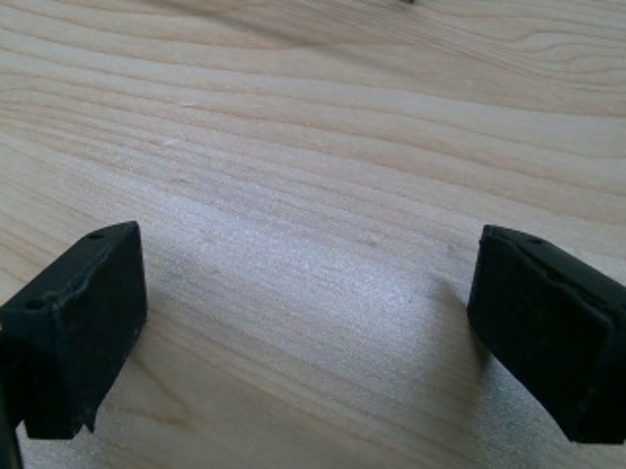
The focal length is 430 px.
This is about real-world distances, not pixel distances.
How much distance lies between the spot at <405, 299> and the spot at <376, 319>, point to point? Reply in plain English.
They're about 9 mm apart.
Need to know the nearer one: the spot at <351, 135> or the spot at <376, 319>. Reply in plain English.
Pretty sure it's the spot at <376, 319>.
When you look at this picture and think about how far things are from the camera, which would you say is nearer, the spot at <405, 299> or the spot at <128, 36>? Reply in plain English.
Pretty sure it's the spot at <405, 299>.
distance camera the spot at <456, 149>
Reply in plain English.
About 129 mm.
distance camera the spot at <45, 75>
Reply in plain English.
Roughly 130 mm from the viewpoint.
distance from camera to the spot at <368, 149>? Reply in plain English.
The camera is 126 mm from the spot at <368, 149>.
